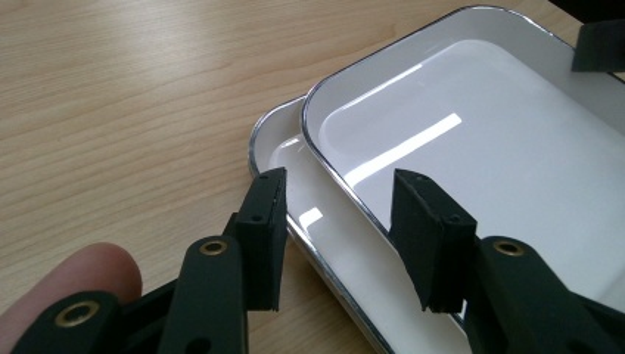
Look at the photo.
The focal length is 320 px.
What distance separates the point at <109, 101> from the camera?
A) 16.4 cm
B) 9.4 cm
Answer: A) 16.4 cm
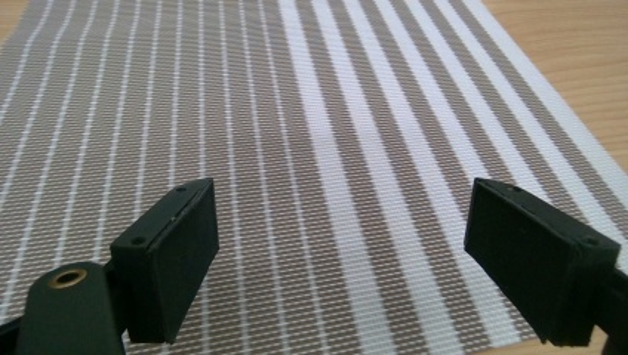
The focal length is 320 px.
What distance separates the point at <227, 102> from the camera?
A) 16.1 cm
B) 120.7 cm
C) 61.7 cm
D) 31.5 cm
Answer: A) 16.1 cm
